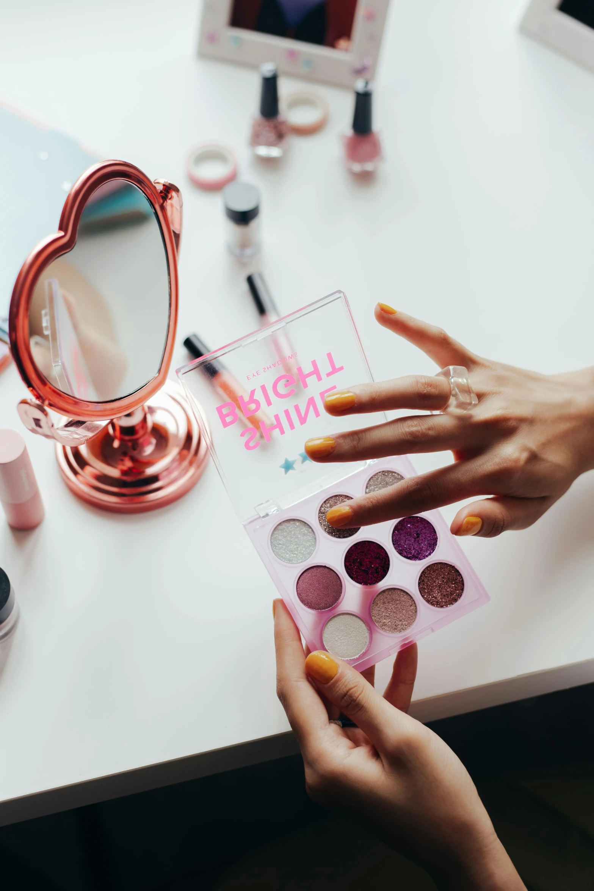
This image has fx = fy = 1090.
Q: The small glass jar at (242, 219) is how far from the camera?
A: 66.3 cm
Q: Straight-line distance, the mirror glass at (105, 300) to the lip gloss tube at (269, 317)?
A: 14.0 cm
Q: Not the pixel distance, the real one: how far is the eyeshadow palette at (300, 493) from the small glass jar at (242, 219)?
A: 17.5 cm
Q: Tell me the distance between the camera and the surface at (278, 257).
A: 69.7 cm
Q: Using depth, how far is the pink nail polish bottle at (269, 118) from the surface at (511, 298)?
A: 20.3 cm
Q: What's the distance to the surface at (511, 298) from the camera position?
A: 69.3 cm
